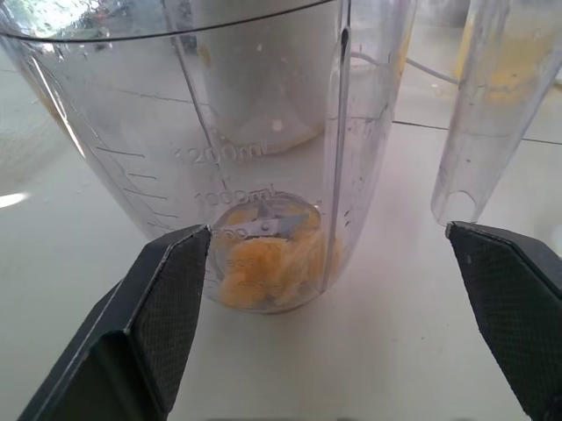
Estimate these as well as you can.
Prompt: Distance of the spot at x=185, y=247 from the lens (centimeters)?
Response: 8.3 centimeters.

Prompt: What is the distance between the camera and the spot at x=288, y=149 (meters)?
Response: 0.106 meters.

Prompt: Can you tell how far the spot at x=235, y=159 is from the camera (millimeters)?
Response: 102 millimeters.

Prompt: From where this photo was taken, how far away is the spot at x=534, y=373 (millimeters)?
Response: 67 millimeters.

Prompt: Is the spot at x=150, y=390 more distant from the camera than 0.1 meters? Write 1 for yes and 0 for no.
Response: 0

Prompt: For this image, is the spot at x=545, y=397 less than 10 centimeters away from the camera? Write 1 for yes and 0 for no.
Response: 1

